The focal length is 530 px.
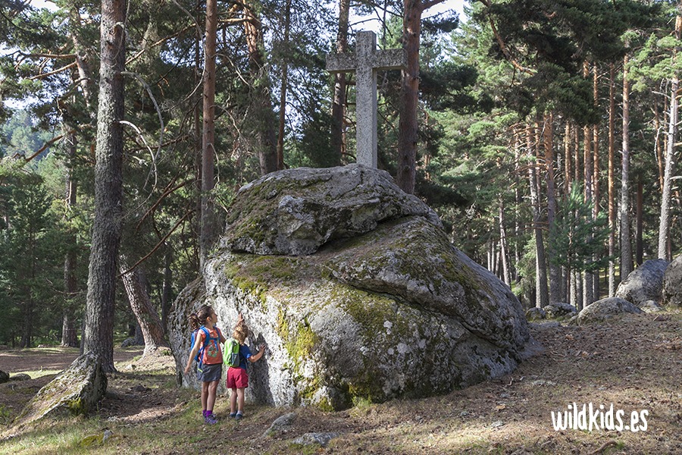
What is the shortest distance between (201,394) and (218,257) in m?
2.02

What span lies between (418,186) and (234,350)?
1153 cm

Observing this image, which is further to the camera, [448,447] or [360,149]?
[360,149]

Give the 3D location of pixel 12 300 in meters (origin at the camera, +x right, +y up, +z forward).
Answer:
(-18.22, -4.06, 29.64)

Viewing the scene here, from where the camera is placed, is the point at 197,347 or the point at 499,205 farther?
the point at 499,205

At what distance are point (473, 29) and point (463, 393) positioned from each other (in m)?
26.0

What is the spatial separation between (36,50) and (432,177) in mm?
17786

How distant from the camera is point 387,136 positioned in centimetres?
2094

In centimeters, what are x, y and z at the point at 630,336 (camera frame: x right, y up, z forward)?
(447, -168, 824)

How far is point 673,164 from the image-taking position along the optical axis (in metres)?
20.8

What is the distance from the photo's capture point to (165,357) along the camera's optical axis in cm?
1360

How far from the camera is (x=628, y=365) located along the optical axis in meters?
6.59

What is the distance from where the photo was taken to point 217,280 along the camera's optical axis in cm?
736

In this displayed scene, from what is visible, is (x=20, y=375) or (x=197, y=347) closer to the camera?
(x=197, y=347)

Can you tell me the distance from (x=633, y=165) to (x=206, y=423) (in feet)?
91.1

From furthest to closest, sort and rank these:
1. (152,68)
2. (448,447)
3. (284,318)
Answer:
(152,68) → (284,318) → (448,447)

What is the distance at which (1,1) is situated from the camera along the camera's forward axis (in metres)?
11.5

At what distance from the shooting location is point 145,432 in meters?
6.17

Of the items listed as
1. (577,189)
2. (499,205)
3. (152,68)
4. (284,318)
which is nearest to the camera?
(284,318)

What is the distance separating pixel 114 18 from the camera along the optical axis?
973 centimetres

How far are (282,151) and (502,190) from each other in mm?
13440

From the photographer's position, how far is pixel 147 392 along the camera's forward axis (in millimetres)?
8953

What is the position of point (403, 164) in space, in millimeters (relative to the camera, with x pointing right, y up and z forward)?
(1409, 1409, 12039)
